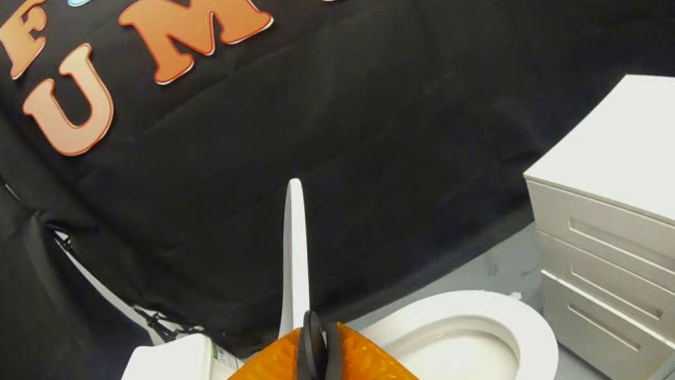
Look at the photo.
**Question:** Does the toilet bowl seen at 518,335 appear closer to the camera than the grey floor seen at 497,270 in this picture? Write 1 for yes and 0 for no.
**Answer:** 1

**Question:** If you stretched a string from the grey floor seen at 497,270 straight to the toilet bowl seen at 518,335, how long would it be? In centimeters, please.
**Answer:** 102.6cm

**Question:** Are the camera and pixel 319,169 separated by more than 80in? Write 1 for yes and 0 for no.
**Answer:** 0

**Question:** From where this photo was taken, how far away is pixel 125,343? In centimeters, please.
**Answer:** 93.4cm

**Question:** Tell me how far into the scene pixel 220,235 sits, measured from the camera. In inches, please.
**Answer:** 41.5in

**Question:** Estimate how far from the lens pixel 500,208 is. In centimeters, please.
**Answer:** 135.9cm

